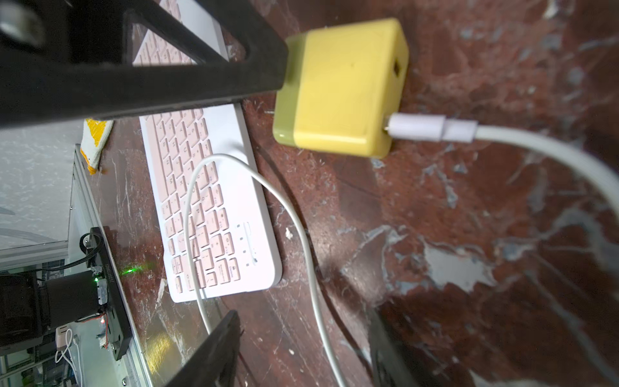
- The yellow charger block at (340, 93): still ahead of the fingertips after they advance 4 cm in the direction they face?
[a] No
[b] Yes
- [a] No
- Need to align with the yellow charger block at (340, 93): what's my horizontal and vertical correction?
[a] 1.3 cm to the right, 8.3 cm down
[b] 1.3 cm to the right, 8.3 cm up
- [b] 1.3 cm to the right, 8.3 cm up
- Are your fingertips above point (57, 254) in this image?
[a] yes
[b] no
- [b] no
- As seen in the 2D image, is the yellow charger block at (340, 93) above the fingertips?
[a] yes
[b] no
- [a] yes
